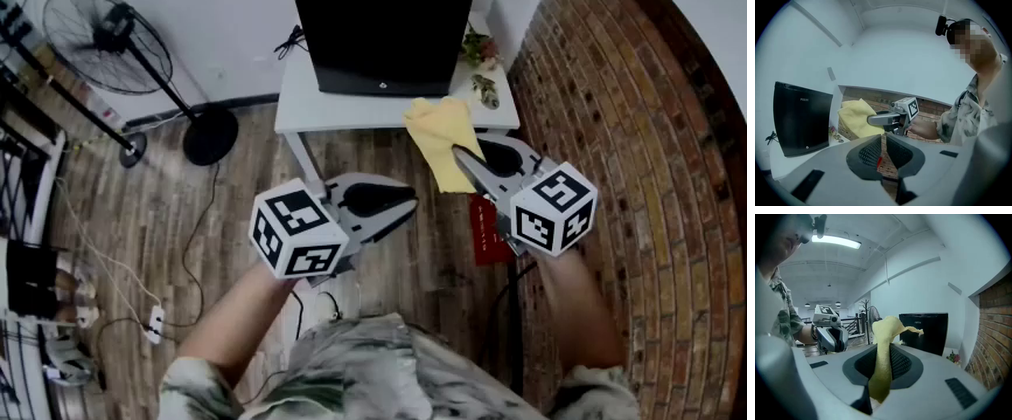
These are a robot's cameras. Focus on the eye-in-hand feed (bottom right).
Prompt: What's the z-distance of the yellow cloth at (882, 346) from the camera, in meters?
Response: Approximately 0.10m.

Prompt: depth of point (868, 296)
[meters]
Response: Approximately 3.00m.

Prompt: From this vantage point, how far off is point (860, 323), in meters?
Response: Approximately 3.36m.

Prompt: What is the depth value of point (895, 284), in meters?
Response: Approximately 1.35m.

Prompt: Given point (862, 279) and point (857, 306), return the one farther from the camera.
Response: Point (857, 306).

Prompt: Camera-to-point (853, 277) range, in meters?
Response: Approximately 3.08m.

Prompt: Are the camera and point (889, 263) separated by more than 2.4m? Return a boolean.
Response: False

